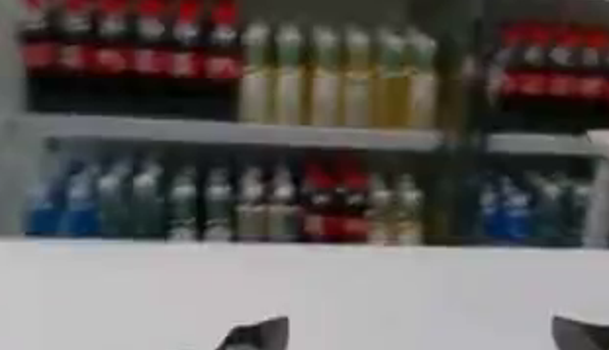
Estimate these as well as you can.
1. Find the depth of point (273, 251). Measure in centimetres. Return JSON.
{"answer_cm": 66}
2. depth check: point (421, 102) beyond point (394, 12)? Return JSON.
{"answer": false}
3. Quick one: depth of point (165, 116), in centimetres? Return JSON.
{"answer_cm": 136}
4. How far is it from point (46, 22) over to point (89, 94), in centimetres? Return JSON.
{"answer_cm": 16}
